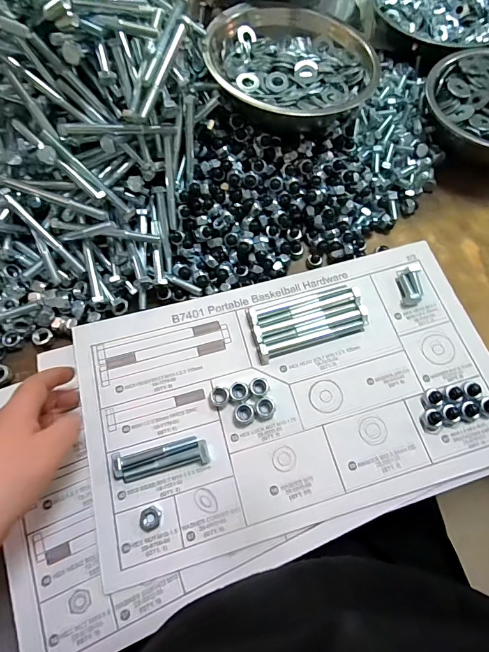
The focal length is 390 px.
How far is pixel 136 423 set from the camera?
1.186 ft

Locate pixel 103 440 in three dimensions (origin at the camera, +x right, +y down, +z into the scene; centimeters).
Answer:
(-12.2, 9.9, 35.4)

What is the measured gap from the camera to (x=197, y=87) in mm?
392

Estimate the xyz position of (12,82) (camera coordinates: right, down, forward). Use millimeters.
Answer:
(-199, -210, 332)

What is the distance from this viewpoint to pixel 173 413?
1.199 feet

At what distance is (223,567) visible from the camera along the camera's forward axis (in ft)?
1.072

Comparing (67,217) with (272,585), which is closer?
(272,585)

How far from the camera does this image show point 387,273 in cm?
41.2

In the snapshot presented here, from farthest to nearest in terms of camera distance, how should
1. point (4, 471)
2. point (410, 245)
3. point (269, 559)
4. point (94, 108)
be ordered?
point (410, 245)
point (94, 108)
point (269, 559)
point (4, 471)

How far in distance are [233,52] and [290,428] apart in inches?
15.52

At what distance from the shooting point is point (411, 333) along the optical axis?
38.7 centimetres

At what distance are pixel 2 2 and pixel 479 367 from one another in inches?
20.44

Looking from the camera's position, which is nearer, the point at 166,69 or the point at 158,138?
the point at 166,69

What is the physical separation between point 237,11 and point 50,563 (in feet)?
1.837

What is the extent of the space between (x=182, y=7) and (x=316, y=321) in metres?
0.333

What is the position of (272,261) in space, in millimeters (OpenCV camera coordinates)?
(31, -70, 424)

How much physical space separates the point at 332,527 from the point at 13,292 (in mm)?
370

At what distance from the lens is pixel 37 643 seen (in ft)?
1.000

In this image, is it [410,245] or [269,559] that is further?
[410,245]

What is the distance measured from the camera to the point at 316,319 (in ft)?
1.293

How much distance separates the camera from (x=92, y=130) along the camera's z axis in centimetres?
36.3

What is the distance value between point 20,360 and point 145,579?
0.231 metres

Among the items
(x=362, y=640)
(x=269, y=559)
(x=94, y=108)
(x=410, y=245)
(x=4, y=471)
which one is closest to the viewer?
(x=362, y=640)
